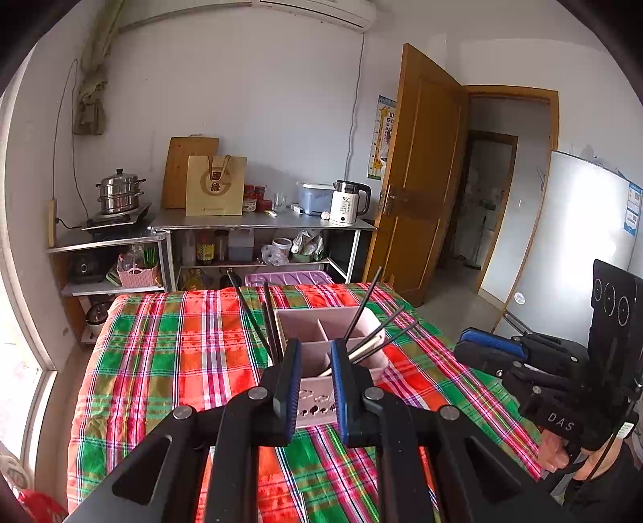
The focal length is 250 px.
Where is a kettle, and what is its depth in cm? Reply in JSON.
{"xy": [345, 211], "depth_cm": 127.2}
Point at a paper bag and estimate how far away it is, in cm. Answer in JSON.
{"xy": [215, 184], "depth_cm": 111.2}
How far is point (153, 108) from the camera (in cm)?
94.2
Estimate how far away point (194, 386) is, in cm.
32.6
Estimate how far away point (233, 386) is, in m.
0.345
